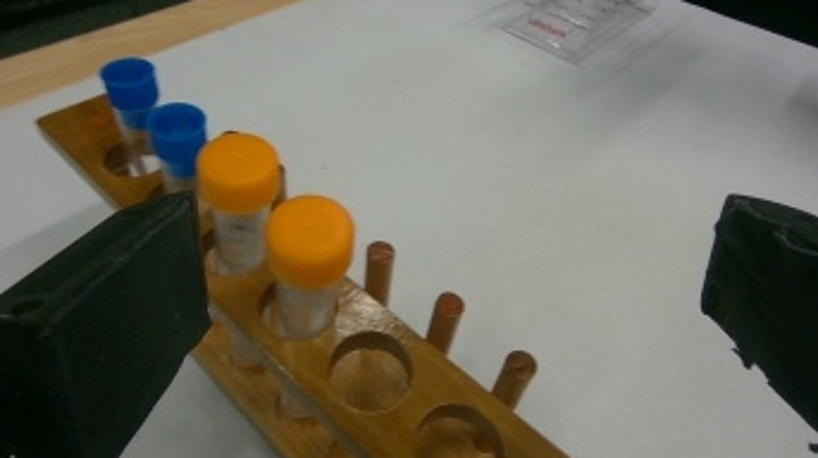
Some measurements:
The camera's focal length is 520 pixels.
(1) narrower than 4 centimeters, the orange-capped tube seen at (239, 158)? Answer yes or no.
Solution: yes
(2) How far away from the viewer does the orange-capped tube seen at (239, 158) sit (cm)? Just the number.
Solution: 13.6
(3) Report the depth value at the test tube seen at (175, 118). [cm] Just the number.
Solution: 15.3
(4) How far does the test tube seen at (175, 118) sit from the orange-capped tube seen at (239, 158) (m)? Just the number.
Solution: 0.033
